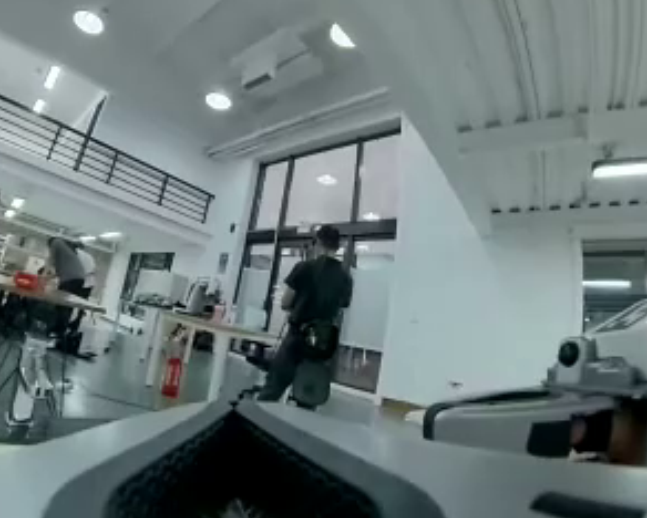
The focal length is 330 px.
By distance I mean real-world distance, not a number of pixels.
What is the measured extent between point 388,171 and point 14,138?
6.808 metres

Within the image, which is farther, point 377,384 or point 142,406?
point 377,384

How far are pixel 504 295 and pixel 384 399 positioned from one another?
6.691 feet

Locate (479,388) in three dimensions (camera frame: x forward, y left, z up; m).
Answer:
(3.951, -1.929, -1.545)

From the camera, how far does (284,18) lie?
15.815 feet

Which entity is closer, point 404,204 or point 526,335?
point 526,335

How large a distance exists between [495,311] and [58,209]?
25.371 ft

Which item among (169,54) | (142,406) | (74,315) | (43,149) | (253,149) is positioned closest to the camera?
(142,406)

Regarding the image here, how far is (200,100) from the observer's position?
6797 millimetres

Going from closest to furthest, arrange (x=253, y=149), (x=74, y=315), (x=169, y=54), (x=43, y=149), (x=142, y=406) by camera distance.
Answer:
(x=142, y=406) < (x=74, y=315) < (x=43, y=149) < (x=169, y=54) < (x=253, y=149)

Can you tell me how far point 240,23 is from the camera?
4892 mm

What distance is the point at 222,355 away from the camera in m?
2.424

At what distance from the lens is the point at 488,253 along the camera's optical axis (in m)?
4.323

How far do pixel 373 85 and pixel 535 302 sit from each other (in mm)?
4154

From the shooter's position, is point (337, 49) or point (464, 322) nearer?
point (464, 322)

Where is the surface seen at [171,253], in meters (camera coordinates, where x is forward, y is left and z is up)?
(8.102, 3.938, 0.127)

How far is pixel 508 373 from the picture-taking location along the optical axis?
151.11 inches

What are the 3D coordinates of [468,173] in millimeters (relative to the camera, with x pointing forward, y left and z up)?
(3031, -1346, 757)

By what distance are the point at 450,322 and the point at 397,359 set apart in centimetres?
86.2

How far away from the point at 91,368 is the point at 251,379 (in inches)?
84.35

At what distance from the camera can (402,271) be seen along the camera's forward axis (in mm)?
4883

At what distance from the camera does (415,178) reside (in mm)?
5087

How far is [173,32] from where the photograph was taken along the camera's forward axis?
4978mm
